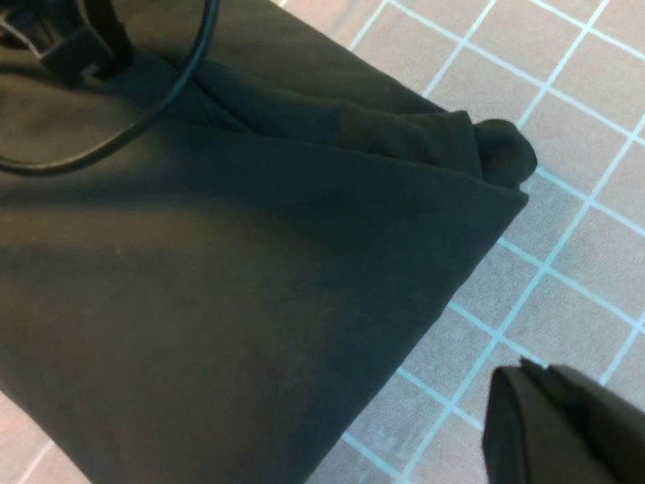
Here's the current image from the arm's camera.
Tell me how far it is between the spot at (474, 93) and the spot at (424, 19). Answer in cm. about 4.9 cm
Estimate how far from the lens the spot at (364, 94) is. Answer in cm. about 30.6 cm
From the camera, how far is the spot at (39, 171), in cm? about 28.9 cm
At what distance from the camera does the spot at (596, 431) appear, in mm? about 99 mm
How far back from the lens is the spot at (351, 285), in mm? about 274 mm
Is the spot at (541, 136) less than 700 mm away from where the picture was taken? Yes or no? yes
